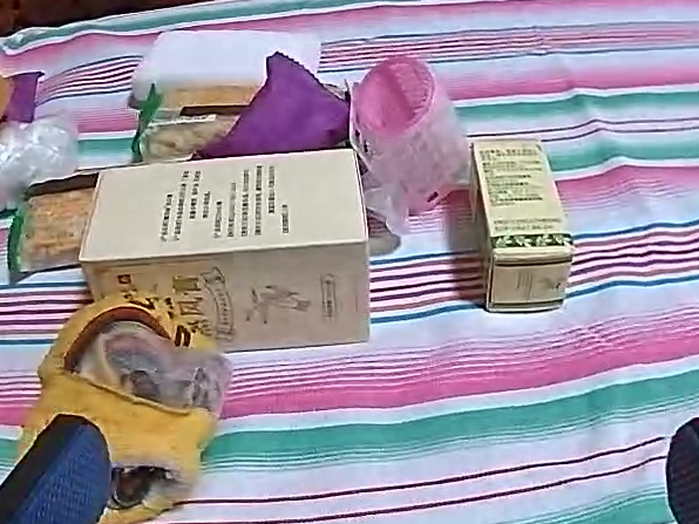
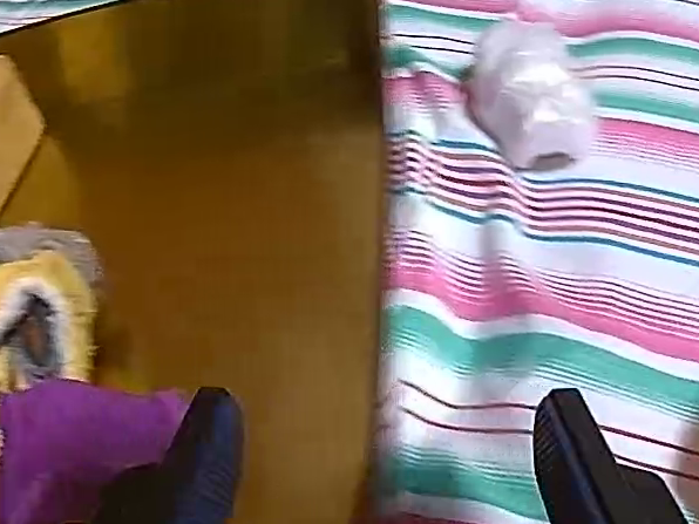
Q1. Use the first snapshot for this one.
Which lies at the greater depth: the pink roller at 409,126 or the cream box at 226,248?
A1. The pink roller

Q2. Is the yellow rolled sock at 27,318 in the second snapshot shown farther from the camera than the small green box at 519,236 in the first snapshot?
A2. Nope

